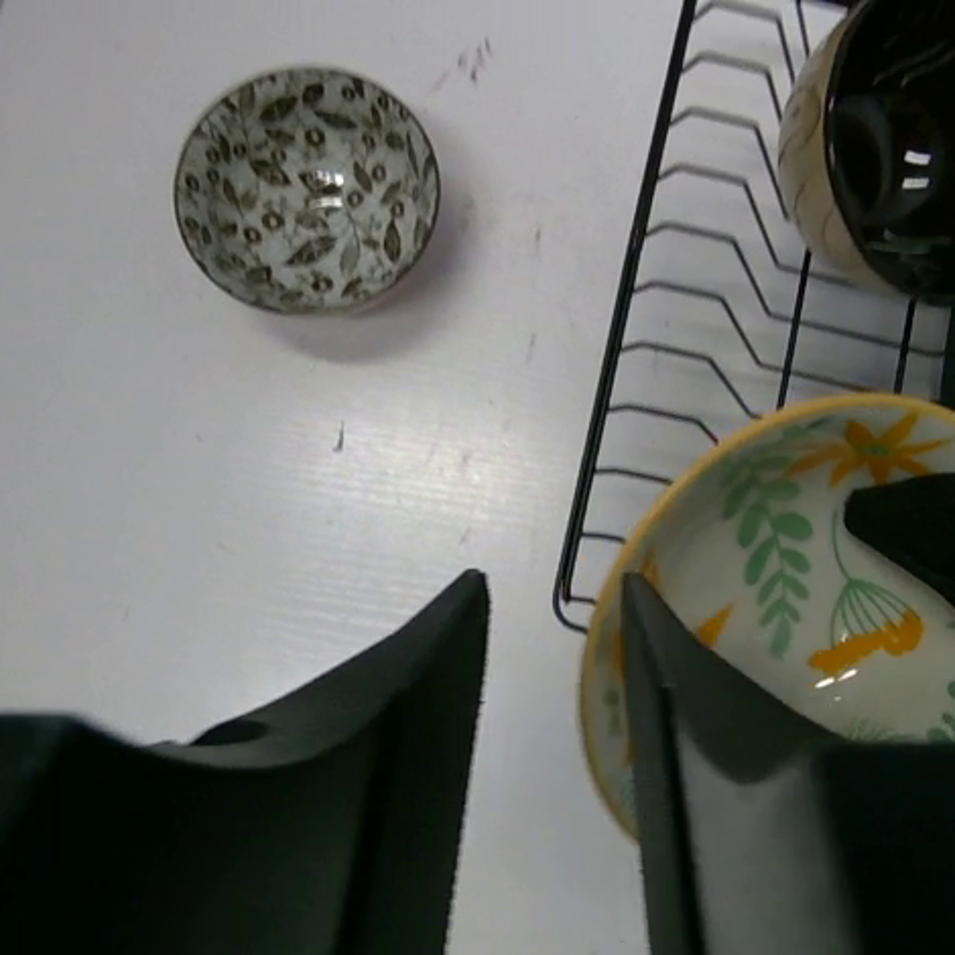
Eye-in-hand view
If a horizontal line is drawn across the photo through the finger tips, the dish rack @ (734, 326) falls above it.
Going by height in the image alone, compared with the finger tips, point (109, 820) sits lower.
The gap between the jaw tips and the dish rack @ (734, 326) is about 30 cm.
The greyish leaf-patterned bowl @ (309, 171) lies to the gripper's left.
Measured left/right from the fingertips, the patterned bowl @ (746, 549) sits 5 cm right.
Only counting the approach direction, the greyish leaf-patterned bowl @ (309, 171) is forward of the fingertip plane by 29 cm.
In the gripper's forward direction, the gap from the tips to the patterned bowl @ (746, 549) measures 5 cm.
